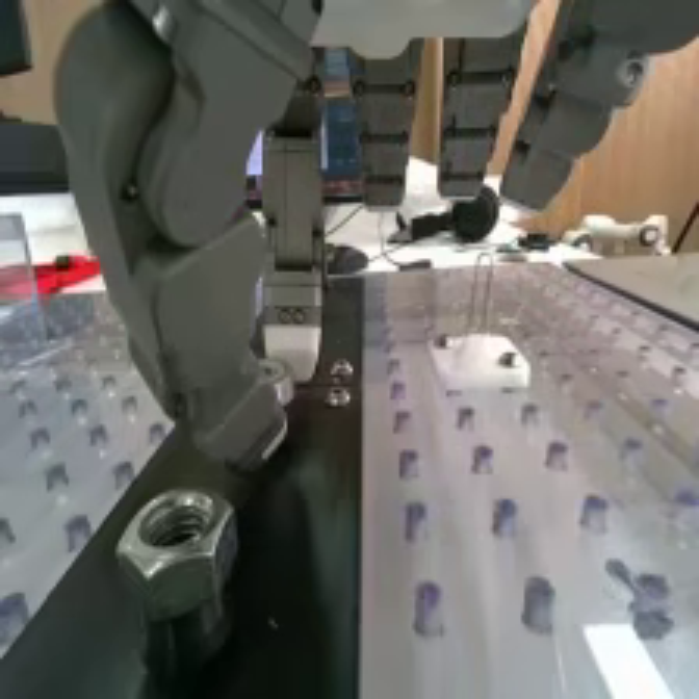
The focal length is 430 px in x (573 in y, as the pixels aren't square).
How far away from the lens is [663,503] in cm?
11.6

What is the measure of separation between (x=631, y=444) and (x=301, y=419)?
0.112m

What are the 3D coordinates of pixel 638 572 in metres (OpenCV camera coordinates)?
(0.066, 0.039, 0.098)

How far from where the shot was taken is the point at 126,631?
0.273 feet

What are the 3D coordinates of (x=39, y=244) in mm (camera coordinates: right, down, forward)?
(-842, -208, 1133)

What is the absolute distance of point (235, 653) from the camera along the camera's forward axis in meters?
0.079

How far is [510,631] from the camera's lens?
0.287 ft

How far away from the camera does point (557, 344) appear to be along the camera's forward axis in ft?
0.725

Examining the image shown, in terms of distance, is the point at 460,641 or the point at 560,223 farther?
the point at 560,223

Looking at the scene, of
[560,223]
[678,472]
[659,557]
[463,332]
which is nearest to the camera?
[659,557]

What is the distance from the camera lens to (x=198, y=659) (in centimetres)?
7.6

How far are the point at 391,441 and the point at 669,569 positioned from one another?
0.081 meters

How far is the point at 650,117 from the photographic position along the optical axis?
240.6 cm

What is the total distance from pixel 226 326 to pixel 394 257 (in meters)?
0.797

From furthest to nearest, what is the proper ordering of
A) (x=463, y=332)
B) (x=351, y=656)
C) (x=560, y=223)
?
(x=560, y=223)
(x=463, y=332)
(x=351, y=656)

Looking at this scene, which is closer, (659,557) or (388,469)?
(659,557)

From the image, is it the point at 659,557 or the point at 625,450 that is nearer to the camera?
the point at 659,557

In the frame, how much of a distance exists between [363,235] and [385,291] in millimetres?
780

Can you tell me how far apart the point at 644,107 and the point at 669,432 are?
2915mm

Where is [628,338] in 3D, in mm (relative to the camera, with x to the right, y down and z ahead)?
(144, -4, 222)

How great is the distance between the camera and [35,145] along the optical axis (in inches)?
44.90

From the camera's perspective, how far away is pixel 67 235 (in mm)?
1227

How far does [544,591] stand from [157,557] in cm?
8.1
